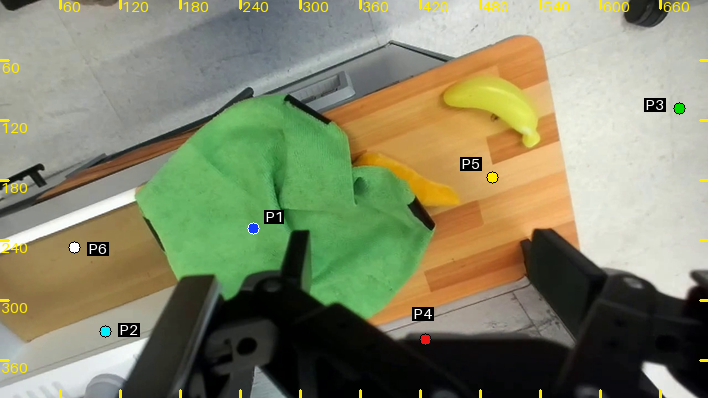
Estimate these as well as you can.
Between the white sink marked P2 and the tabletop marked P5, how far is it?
50.7 cm
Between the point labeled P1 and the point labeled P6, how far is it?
27.1 cm
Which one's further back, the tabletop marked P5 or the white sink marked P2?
the white sink
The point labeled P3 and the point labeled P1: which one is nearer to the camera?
the point labeled P1
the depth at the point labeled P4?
9.6 cm
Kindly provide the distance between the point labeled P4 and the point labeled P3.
116.7 cm
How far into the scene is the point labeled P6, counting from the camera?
51.4 cm
